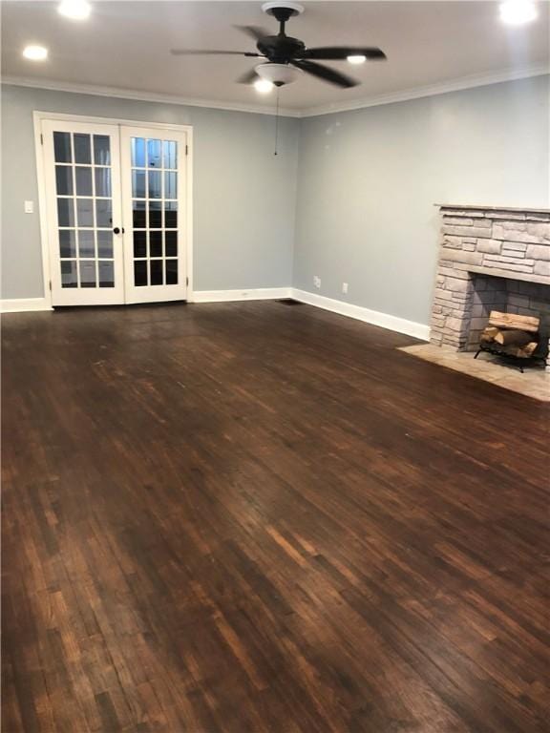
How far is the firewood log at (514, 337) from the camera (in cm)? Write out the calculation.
Endpoints: (494, 336), (533, 338)
Real span ~ 35.1 cm
Apparent span = sqrt((533 - 494)**2 + (338 - 336)**2) = 39 px
Focal length ~ 590 px
Depth = focal length * real span / apparent span = 590 * 35.1 / 39 = 531.0 cm
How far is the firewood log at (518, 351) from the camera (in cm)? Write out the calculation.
Endpoints: (504, 350), (538, 345)
Real span ~ 30.4 cm
Apparent span = sqrt((538 - 504)**2 + (350 - 345)**2) = 34 px
Depth = focal length * real span / apparent span = 590 * 30.4 / 34 = 527.5 cm
